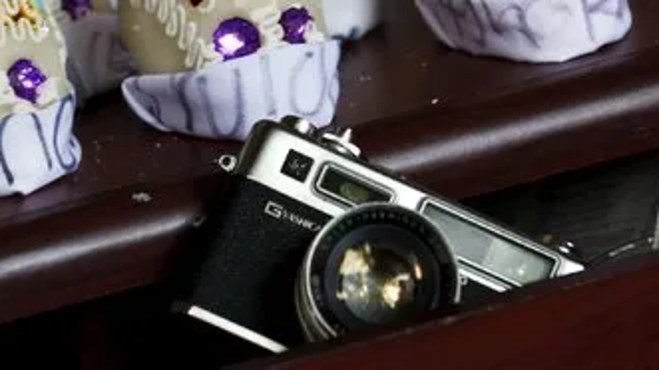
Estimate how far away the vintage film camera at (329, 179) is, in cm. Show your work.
Edge pixels: (256, 125), (580, 271)
Physical span: about 13.9 cm
Apparent span = sqrt((580 - 256)^2 + (271 - 125)^2) = 355 px
Focal length: about 3240 px
Depth = focal length * physical span / apparent span = 3240 * 13.9 / 355 = 126.9 cm
